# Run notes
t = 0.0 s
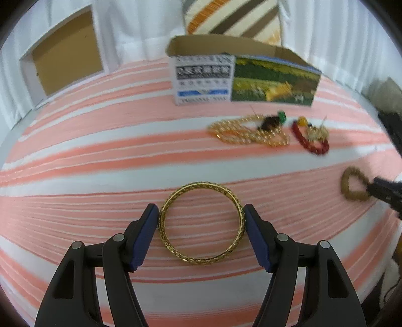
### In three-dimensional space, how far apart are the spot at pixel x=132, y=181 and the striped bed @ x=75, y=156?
approx 11.5 cm

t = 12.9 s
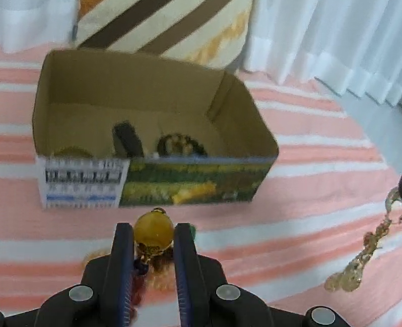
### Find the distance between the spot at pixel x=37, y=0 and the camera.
46.5 cm or so.

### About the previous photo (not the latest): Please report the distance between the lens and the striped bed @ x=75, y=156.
The striped bed @ x=75, y=156 sits about 16.7 cm away.

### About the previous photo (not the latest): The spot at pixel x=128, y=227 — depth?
It's 8.3 cm away.

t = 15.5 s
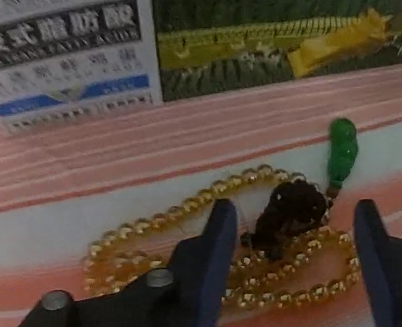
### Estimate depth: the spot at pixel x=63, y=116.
Somewhere near 16.2 cm.

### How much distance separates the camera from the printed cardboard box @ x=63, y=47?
Somewhere near 12.7 cm.

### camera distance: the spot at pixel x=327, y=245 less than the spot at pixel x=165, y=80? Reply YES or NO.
YES

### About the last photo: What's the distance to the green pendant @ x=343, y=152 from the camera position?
Somewhere near 15.3 cm.

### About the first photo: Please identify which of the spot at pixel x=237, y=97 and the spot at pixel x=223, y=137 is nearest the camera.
Pretty sure it's the spot at pixel x=223, y=137.

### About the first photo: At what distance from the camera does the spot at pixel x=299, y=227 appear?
The camera is 10.9 cm from the spot at pixel x=299, y=227.

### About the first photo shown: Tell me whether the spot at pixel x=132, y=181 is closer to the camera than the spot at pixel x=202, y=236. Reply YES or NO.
NO

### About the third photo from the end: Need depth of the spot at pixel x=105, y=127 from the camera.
The spot at pixel x=105, y=127 sits about 20.1 cm away.

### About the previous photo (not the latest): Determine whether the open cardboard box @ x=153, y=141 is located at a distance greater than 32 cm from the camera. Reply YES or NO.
YES

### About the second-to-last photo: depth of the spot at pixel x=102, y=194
Roughly 31.4 cm from the viewpoint.

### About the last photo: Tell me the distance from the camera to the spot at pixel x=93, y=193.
The camera is 15.0 cm from the spot at pixel x=93, y=193.

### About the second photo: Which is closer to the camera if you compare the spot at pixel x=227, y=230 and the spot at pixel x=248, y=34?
The spot at pixel x=227, y=230 is in front.

